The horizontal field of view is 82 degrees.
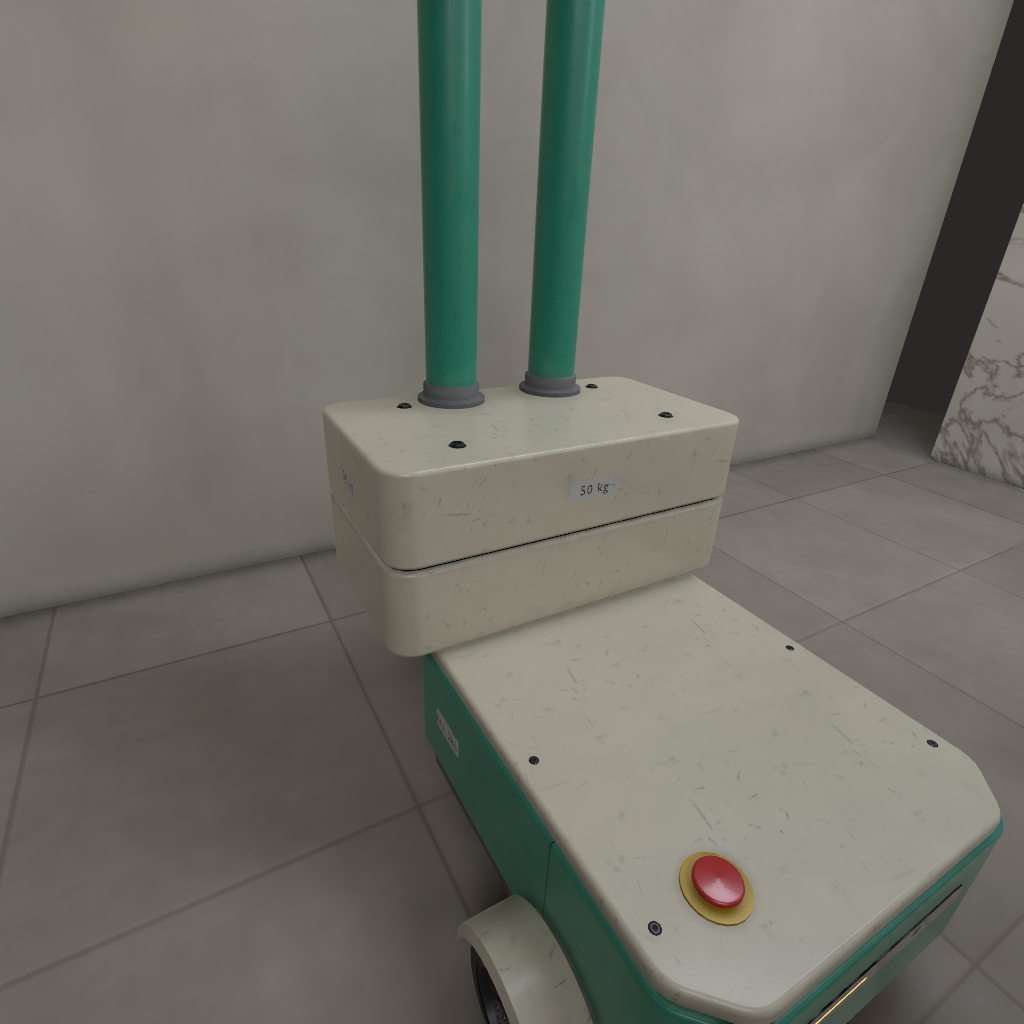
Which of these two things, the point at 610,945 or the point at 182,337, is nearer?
the point at 610,945

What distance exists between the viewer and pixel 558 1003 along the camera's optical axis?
0.409 meters

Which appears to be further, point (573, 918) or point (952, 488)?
point (952, 488)

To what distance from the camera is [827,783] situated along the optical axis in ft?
1.536

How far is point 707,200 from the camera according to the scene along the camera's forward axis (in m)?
1.323

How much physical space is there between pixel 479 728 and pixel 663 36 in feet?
4.234

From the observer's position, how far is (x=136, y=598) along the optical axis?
102.7 cm

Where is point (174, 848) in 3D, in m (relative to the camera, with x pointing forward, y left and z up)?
(0.626, 0.358, -0.357)

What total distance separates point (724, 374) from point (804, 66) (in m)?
0.681

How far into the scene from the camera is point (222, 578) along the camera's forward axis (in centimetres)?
109.4

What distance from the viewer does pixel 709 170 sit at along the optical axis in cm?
129.4

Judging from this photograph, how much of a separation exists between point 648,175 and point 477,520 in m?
1.028

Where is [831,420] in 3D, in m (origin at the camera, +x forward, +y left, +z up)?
(1.904, -1.031, 0.295)

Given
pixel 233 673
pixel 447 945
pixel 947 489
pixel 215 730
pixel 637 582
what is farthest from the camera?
pixel 947 489

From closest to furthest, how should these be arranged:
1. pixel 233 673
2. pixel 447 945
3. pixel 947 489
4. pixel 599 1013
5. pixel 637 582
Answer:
pixel 599 1013
pixel 447 945
pixel 637 582
pixel 233 673
pixel 947 489

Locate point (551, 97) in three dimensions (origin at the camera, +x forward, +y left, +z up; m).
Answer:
(0.616, -0.041, 0.433)

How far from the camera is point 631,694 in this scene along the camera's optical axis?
0.550 metres

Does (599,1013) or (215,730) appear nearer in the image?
(599,1013)

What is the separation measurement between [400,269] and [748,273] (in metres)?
0.907

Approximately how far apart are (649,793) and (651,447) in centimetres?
33.4

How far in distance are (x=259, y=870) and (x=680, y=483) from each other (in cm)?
60.8

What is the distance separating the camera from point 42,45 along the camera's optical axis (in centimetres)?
73.5

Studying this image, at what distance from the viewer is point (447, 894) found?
59.4cm
